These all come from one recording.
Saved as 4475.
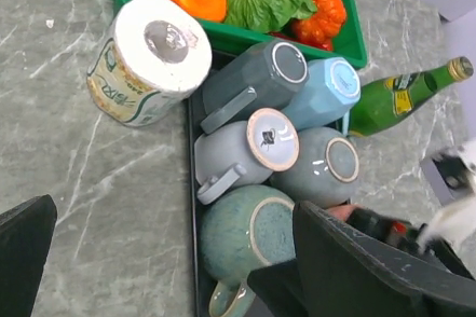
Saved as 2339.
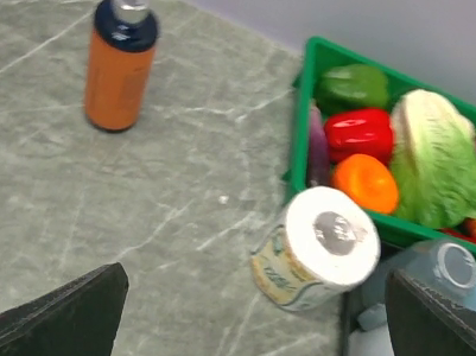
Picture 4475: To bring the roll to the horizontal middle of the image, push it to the right.
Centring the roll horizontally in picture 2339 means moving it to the left.
